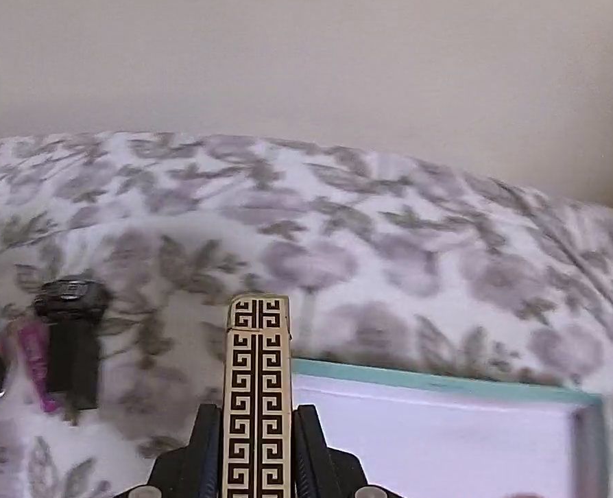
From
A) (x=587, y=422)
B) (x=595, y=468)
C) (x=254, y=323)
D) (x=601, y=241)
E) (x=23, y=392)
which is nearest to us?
(x=254, y=323)

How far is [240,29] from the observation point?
37.6 cm

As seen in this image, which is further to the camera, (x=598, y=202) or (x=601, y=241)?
(x=598, y=202)

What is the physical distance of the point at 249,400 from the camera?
0.114m

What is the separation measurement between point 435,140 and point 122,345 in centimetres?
34.6

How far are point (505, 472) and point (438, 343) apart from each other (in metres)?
0.101

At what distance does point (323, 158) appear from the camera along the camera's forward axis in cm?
41.4

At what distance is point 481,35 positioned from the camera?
0.327 meters

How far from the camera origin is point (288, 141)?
17.23 inches

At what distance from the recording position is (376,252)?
1.095 ft

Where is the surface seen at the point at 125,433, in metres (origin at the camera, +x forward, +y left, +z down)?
(0.238, 0.117, 0.119)

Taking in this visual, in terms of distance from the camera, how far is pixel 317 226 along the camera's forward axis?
0.352m

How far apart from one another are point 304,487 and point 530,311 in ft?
0.896

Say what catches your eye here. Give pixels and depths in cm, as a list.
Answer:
- teal-rimmed white box [588,405]: 22.6 cm
- black charger [70,363]: 23.1 cm

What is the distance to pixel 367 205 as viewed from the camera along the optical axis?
370 millimetres

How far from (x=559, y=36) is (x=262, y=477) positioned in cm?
41.2

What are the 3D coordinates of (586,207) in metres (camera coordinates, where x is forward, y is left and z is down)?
(0.377, -0.299, -0.054)

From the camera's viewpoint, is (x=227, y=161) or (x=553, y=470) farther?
(x=227, y=161)
